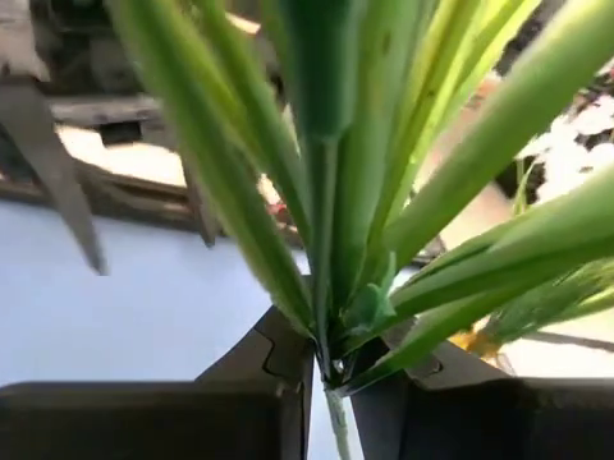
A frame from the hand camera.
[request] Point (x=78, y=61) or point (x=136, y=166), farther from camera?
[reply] point (x=136, y=166)
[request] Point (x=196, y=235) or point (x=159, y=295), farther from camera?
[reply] point (x=196, y=235)
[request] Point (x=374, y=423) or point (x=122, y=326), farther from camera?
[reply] point (x=122, y=326)
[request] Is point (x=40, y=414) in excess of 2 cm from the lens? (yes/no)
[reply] yes
